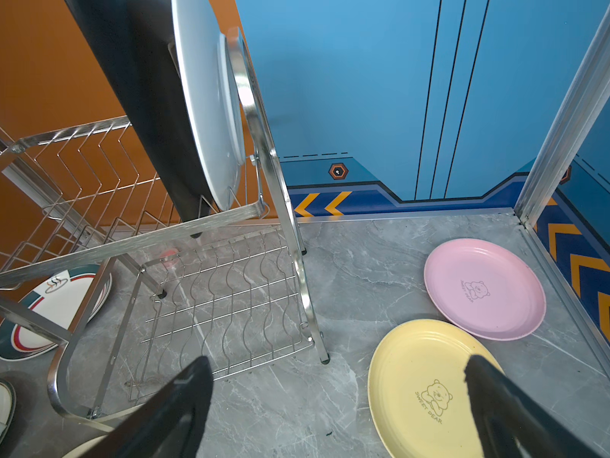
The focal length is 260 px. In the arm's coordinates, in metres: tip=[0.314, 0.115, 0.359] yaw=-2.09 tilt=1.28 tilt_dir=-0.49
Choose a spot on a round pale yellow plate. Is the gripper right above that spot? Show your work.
Round pale yellow plate: pixel (417, 381)
Spot straight below the gripper: below the picture
Gap right in the picture ~ 0.084 m
Gap up in the picture ~ 0.092 m
Picture right, in the arm's axes = (cos(yaw), sin(yaw)) = (cos(-2.09), sin(-2.09)) = (-0.496, -0.868)
Picture up, in the arm's axes = (-sin(yaw), cos(yaw)) = (0.868, -0.496)
Move = gap right * picture right + gap up * picture up = 0.084 * (-0.496, -0.868) + 0.092 * (0.868, -0.496) = (0.038, -0.119) m
Goal = tip + move = (0.314, 0.115) + (0.038, -0.119) = (0.352, -0.004) m
Distance to move = sqrt(0.038**2 + (-0.119)**2) = 0.125 m
Lined up (within 0.02 m)? 0.125 >= 0.02, so no
